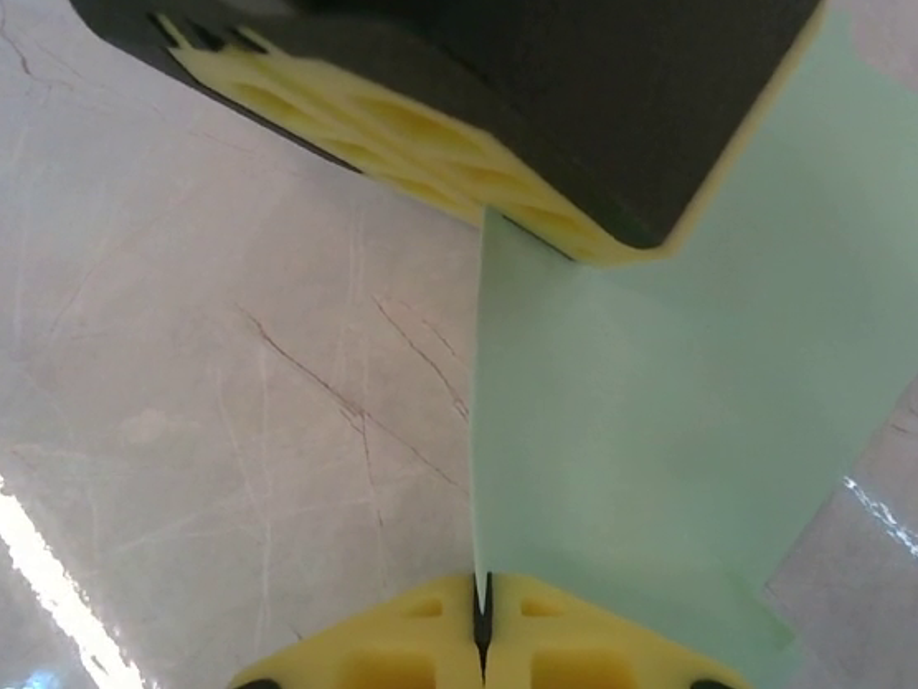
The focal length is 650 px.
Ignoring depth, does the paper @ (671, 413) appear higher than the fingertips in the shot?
yes
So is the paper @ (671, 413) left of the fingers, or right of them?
right
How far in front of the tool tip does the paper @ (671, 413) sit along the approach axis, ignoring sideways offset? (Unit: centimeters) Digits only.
2.9
